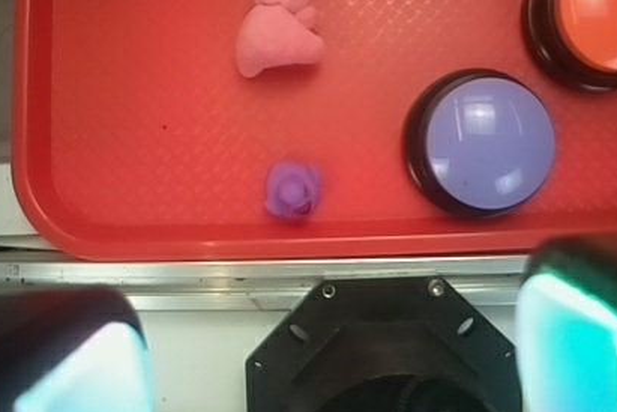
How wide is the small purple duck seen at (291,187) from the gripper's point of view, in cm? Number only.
3.1
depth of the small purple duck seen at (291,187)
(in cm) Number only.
26.6
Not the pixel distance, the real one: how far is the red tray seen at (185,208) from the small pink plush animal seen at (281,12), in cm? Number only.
12.3
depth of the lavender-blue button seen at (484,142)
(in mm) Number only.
256
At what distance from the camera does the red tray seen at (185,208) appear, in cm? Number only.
28.3
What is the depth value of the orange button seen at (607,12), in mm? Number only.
263
